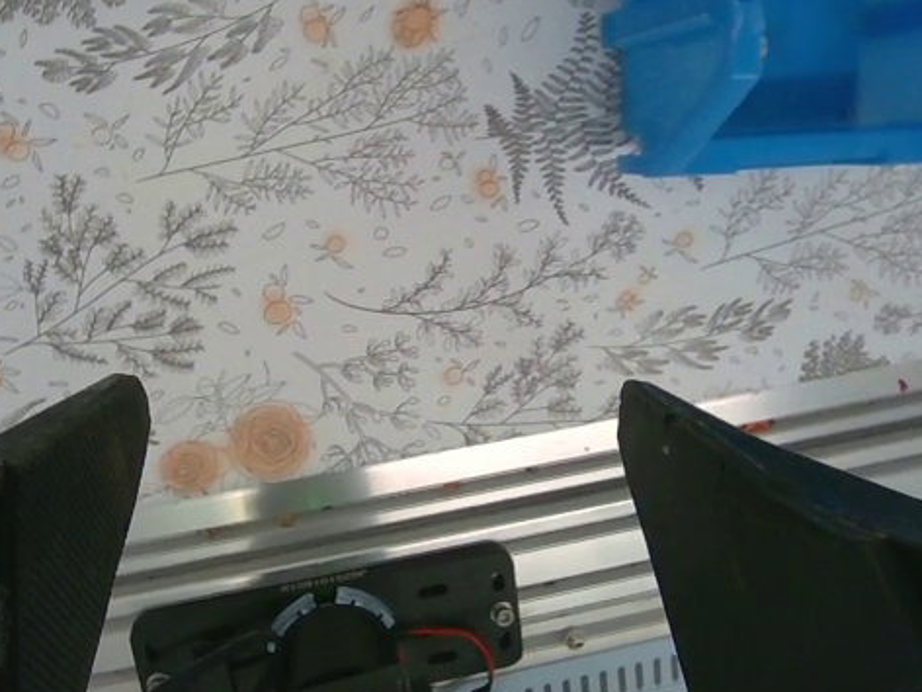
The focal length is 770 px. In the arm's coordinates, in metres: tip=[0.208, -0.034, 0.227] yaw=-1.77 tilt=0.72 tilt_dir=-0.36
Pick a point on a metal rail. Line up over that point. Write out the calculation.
Metal rail: at (913, 427)
Spot straight below the gripper: (320, 263)
Offset right in the image ≈ 0.339 m
Offset up in the image ≈ -0.101 m
Image right, in the arm's axes = (cos(yaw), sin(yaw)) = (cos(-1.77), sin(-1.77)) = (-0.198, -0.980)
Image up, in the arm's axes = (-sin(yaw), cos(yaw)) = (0.980, -0.198)
Move = offset right × image right + offset up × image up = 0.339 × (-0.198, -0.980) + (-0.101) × (0.980, -0.198) = (-0.166, -0.312) m
Goal = tip + move = (0.208, -0.034) + (-0.166, -0.312) = (0.042, -0.346) m
Distance to move = √((-0.166)² + (-0.312)²) = 0.353 m
Lined up to begin with (within 0.02 m)? 0.353 ≥ 0.02, so no
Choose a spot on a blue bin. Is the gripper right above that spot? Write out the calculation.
Blue bin: at (813, 12)
Spot straight below the gripper: (320, 263)
Offset right in the image ≈ 0.244 m
Offset up in the image ≈ 0.122 m
Image right, in the arm's axes = (cos(yaw), sin(yaw)) = (cos(-1.77), sin(-1.77)) = (-0.198, -0.980)
Image up, in the arm's axes = (-sin(yaw), cos(yaw)) = (0.980, -0.198)
Move = offset right × image right + offset up × image up = 0.244 × (-0.198, -0.980) + 0.122 × (0.980, -0.198) = (0.071, -0.263) m
Goal = tip + move = (0.208, -0.034) + (0.071, -0.263) = (0.279, -0.297) m
Distance to move = √(0.071² + (-0.263)²) = 0.272 m
Lined up (within 0.02 m)? 0.272 ≥ 0.02, so no
